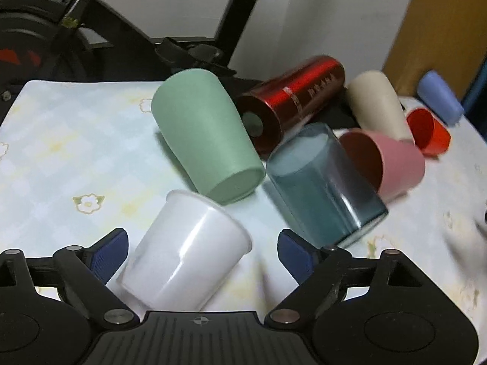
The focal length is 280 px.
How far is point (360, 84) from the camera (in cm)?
30.3
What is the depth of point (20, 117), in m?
0.28
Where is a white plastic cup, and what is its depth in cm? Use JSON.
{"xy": [193, 242], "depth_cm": 12.5}
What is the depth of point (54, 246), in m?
0.18
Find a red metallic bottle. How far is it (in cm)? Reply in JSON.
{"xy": [281, 104], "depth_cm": 23.6}
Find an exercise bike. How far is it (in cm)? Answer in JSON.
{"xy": [44, 28], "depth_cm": 51.9}
